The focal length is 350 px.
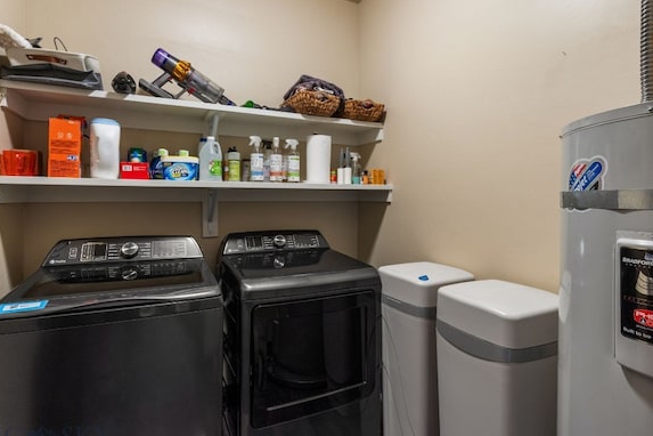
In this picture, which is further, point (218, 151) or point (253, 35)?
point (253, 35)

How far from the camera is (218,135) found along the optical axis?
202 centimetres

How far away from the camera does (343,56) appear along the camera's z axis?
2388 mm

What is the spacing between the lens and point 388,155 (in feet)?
6.97

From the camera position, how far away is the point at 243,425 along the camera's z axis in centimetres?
133

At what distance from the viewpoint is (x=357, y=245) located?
2480mm

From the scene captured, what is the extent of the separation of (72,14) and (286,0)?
1.15 meters

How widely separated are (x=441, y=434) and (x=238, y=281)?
95 centimetres

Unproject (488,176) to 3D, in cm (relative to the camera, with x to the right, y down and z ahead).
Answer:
(70, -18, 148)

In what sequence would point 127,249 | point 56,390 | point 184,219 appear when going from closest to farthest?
1. point 56,390
2. point 127,249
3. point 184,219

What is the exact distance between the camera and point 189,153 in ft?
6.42

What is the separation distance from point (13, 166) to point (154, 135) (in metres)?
0.62

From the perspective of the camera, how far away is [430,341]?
4.55ft

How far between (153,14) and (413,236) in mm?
1821

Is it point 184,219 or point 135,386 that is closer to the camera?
point 135,386

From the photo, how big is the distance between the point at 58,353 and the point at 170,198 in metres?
1.03

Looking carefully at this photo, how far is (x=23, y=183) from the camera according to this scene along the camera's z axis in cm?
137

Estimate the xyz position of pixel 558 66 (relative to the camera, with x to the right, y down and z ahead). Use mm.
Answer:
(819, -530, 1206)

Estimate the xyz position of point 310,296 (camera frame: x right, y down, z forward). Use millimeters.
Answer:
(-63, 318, 1407)

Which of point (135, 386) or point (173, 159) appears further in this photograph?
point (173, 159)

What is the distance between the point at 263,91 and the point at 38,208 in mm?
1307

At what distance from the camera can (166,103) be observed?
1642mm

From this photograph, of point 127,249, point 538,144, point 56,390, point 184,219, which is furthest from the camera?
point 184,219
